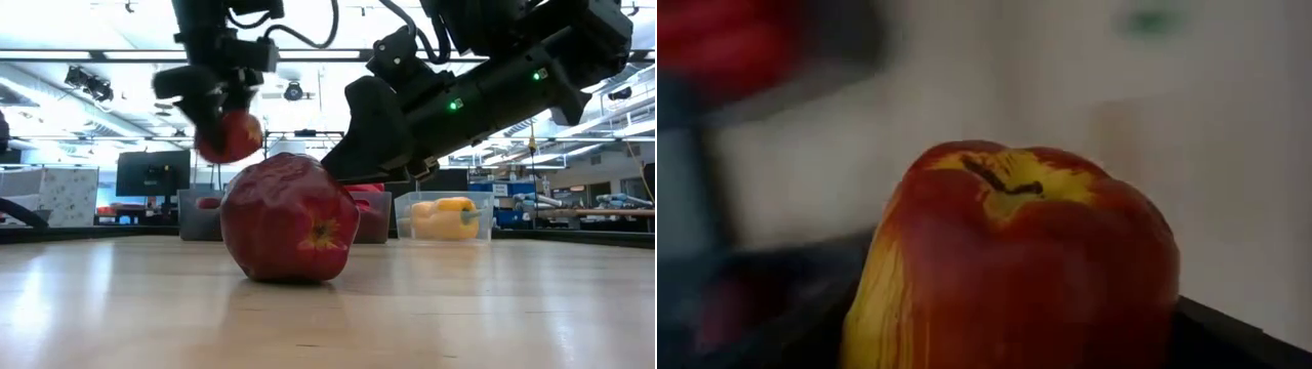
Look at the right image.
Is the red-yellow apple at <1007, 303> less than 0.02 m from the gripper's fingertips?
no

